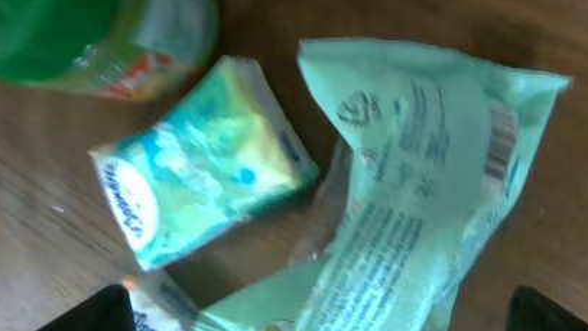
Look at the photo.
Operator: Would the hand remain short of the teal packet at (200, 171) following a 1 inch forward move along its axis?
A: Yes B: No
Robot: A
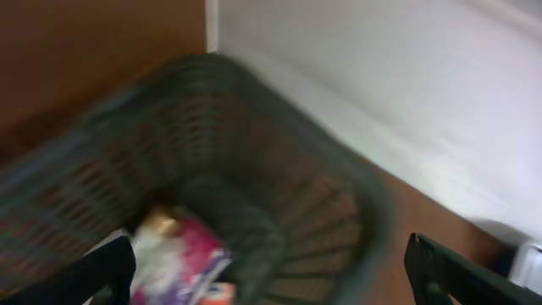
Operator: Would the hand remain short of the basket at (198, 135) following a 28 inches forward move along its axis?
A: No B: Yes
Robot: A
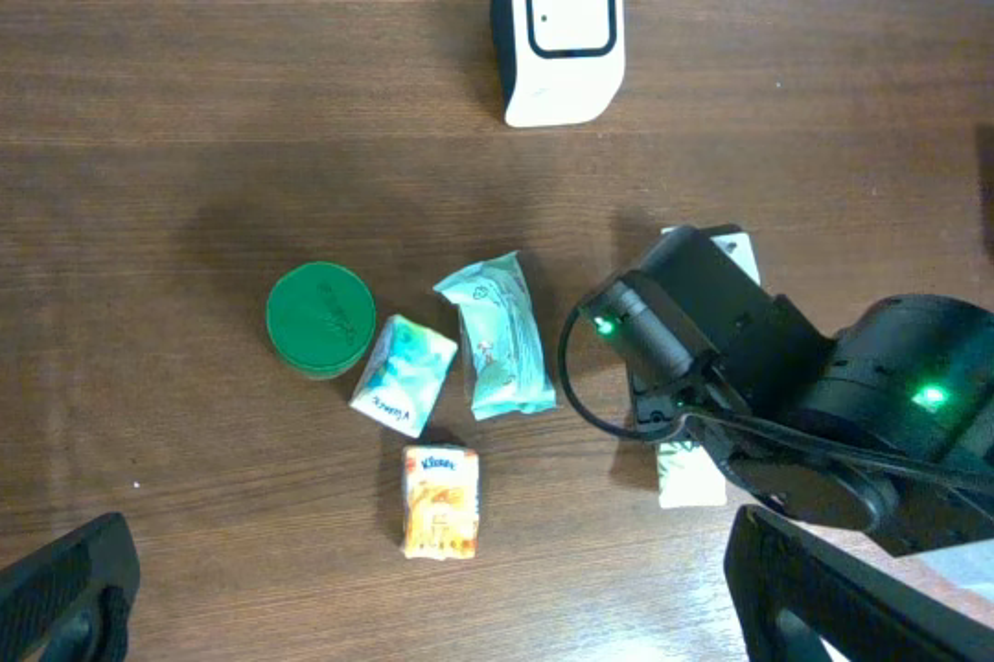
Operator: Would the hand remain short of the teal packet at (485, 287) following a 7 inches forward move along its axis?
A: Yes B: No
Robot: A
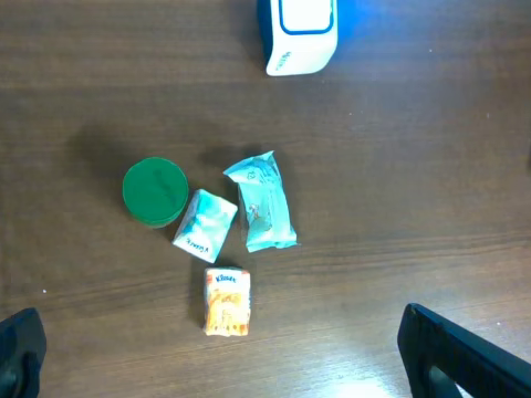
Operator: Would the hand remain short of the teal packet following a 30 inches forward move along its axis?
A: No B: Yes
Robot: A
